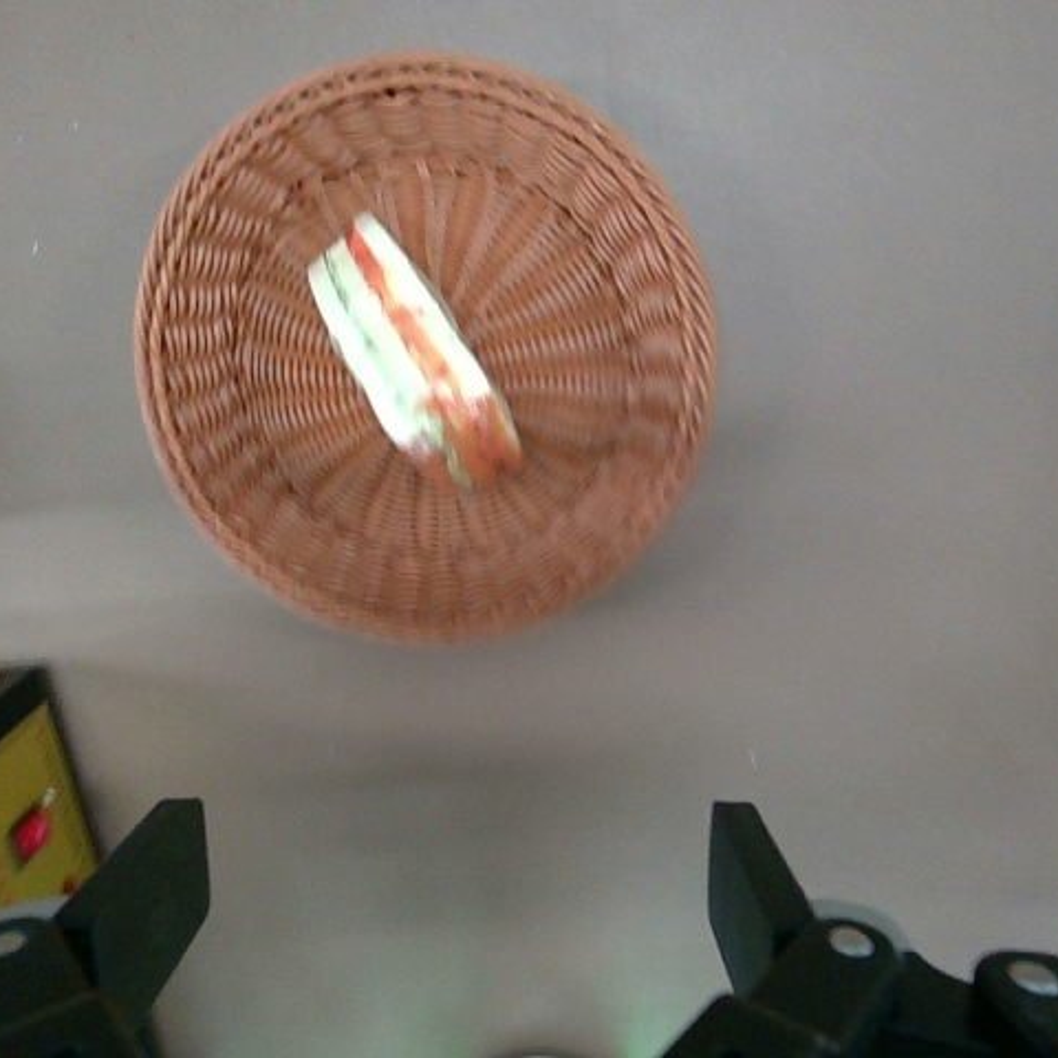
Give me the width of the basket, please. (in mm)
Looks like 291 mm.
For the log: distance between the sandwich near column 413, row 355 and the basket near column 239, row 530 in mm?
The distance is about 153 mm.
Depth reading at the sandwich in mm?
Roughly 381 mm from the viewpoint.
